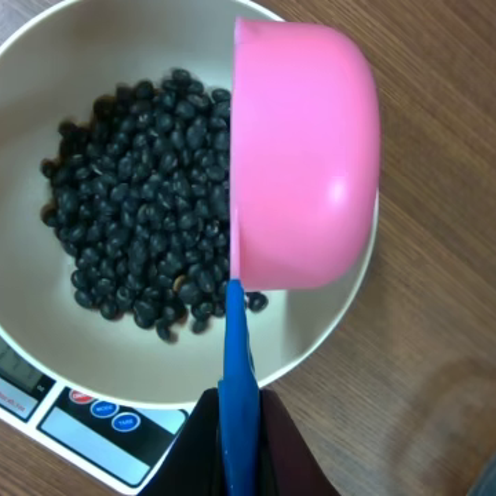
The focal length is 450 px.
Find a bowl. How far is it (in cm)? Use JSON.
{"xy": [95, 43], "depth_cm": 19.2}
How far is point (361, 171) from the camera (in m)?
0.11
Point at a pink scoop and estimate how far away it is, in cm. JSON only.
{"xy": [306, 132], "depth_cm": 11.2}
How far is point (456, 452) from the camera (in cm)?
30.5
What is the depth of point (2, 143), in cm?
18.4
